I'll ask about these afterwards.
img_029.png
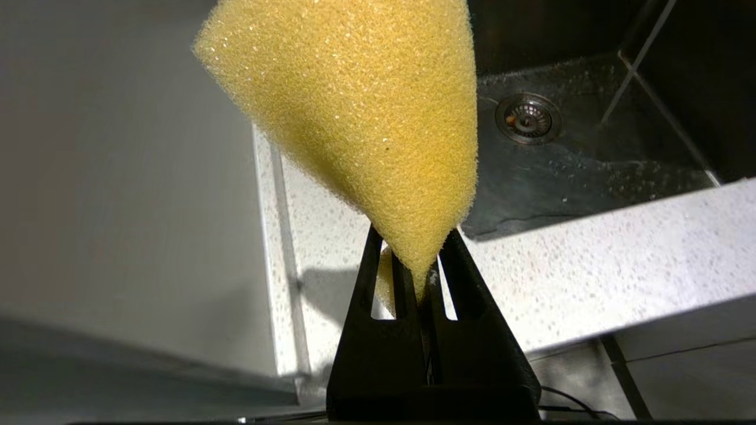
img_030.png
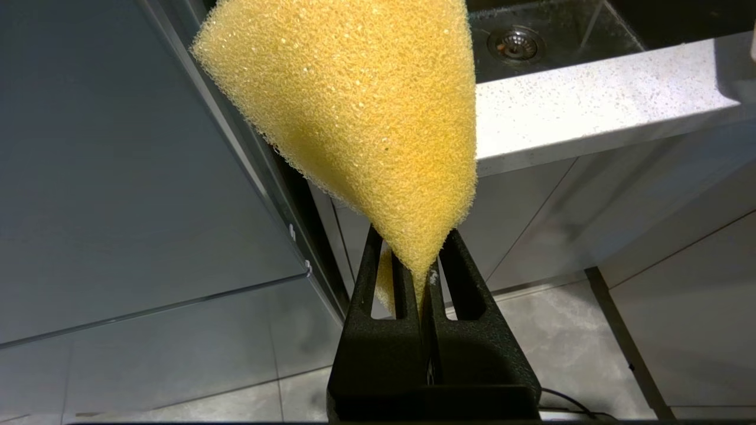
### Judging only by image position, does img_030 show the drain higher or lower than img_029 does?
Higher.

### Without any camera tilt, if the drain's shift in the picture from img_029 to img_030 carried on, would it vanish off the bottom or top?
Top.

